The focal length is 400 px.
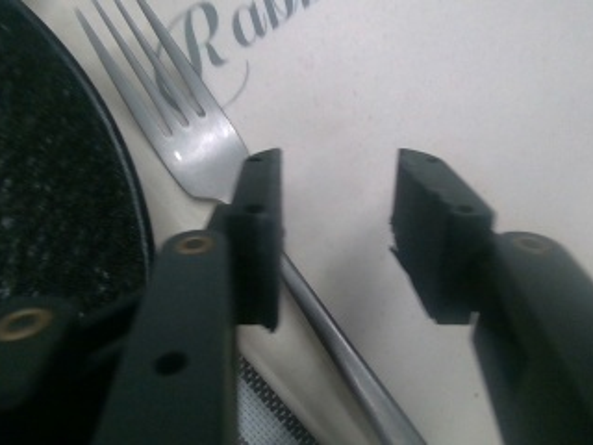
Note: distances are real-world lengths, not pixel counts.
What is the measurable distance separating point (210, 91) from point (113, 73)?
0.03 m

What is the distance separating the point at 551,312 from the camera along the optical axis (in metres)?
0.06

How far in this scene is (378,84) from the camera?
0.14 meters

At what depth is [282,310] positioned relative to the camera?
4.92 inches

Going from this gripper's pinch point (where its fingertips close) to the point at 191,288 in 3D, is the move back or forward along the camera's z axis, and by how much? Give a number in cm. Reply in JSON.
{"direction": "back", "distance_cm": 4.0}

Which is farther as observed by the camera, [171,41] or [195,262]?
[171,41]

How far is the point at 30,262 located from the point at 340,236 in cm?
8.6

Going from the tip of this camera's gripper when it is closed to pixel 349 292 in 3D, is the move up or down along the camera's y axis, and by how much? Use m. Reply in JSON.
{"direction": "down", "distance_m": 0.027}

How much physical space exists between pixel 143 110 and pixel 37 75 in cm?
2.8

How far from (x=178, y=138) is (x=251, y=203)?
0.172ft

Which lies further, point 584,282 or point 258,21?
point 258,21

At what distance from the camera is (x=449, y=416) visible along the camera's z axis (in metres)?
0.13

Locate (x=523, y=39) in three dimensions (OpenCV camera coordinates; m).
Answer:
(0.085, -0.068, 0.145)

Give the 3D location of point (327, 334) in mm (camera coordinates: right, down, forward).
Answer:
(10, 35, 124)

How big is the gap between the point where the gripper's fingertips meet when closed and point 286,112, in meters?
0.04

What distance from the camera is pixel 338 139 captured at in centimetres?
13.3

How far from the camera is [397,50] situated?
139 mm

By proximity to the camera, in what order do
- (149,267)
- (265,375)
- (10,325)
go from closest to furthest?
(10,325) → (149,267) → (265,375)

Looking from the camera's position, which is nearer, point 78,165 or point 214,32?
point 78,165

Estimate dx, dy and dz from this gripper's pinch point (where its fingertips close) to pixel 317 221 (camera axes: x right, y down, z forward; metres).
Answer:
(-0.002, 0.004, 0.022)

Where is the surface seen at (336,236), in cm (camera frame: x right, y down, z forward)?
(1.3, 0.5, 13.0)

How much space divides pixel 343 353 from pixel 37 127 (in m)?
0.10

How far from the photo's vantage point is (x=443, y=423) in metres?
0.13

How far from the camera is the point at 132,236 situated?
0.335 ft

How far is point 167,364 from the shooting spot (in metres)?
0.06

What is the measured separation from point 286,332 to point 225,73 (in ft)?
0.28

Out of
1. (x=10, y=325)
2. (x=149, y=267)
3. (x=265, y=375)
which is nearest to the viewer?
(x=10, y=325)
